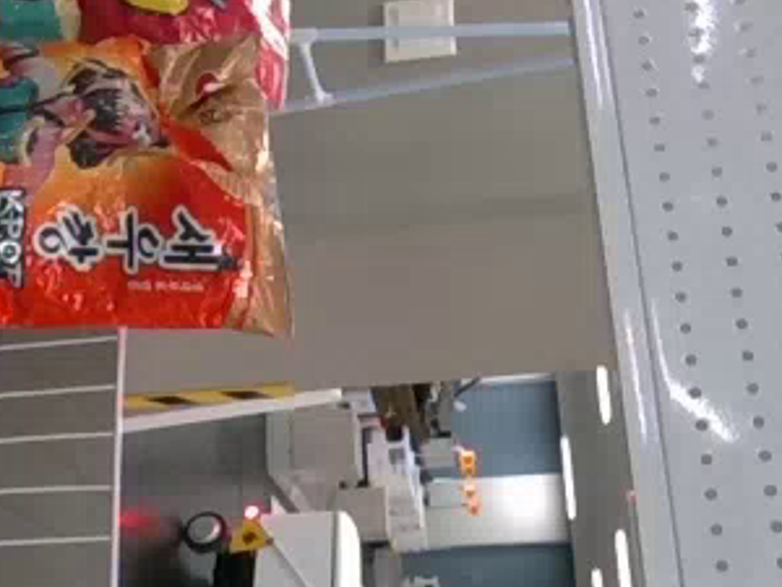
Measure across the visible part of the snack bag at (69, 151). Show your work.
Physical size ~ 13.8 cm
Edges: (67, 44), (74, 325)
Size in pixels = sqrt((74 - 67)**2 + (325 - 44)**2) = 281 px
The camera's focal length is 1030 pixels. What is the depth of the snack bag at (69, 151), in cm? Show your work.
Depth = focal length * physical size / size in pixels = 1030 * 13.8 / 281 = 50.6 cm
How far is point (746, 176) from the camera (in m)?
0.494
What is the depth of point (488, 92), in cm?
171.5
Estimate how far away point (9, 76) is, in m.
0.495
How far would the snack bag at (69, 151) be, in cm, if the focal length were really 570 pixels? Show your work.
Depth = focal length * physical size / size in pixels = 570 * 13.8 / 281 = 28.0 cm
